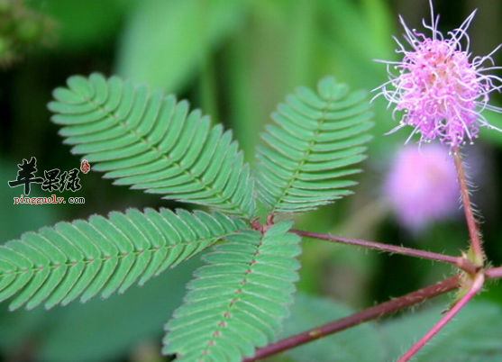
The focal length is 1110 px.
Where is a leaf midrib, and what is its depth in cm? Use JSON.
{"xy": [171, 161], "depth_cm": 18.4}
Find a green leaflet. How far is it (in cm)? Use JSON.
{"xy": [153, 142], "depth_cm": 18.7}
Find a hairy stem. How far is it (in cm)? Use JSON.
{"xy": [395, 249], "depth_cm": 16.5}
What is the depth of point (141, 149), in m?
0.187
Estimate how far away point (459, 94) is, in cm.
17.4
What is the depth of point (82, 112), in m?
0.192
